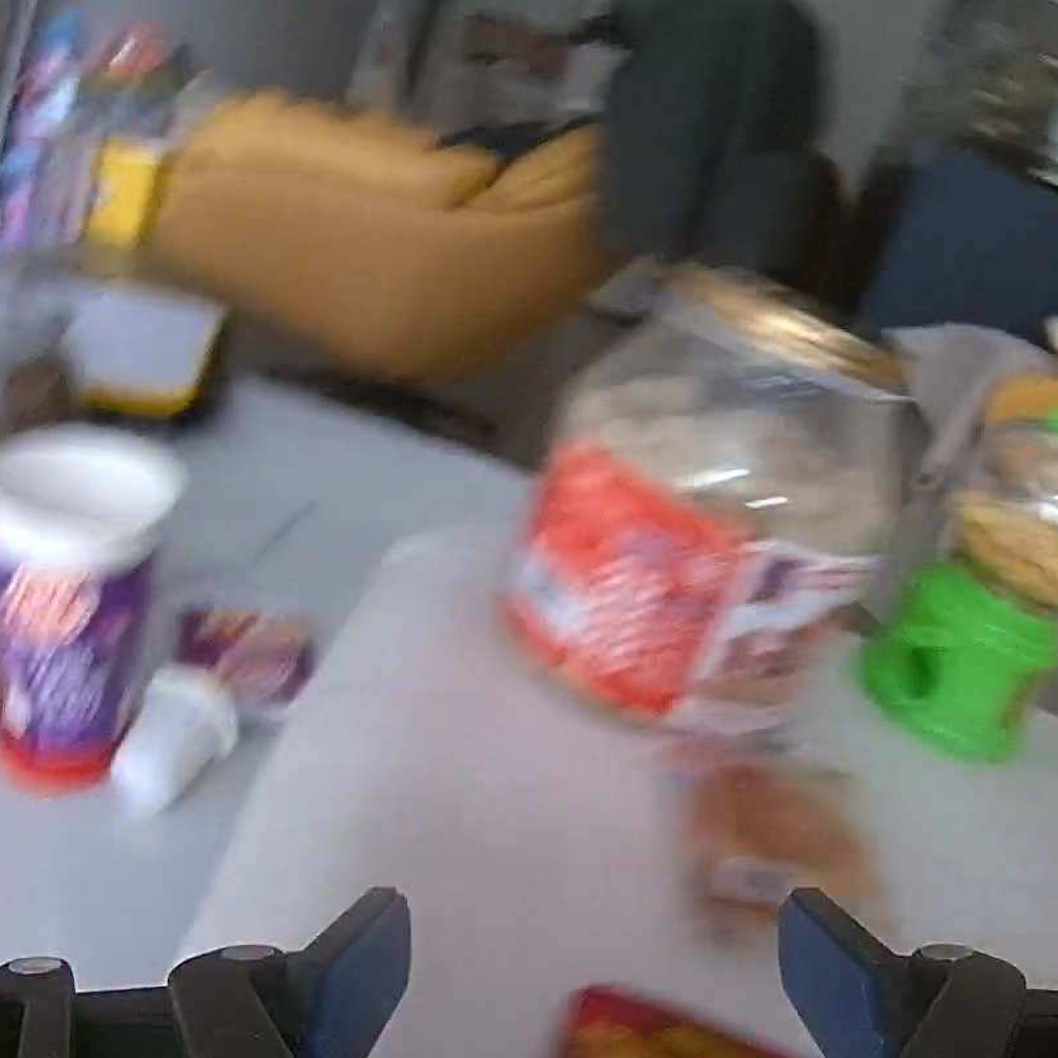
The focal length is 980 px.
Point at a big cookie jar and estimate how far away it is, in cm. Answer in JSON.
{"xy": [716, 502], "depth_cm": 28.8}
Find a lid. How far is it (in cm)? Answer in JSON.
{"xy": [767, 314], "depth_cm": 28.1}
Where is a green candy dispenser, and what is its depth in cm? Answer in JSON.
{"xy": [1048, 502], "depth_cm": 35.5}
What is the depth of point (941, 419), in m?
1.33
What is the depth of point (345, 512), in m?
0.65
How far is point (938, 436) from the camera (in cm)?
131.0
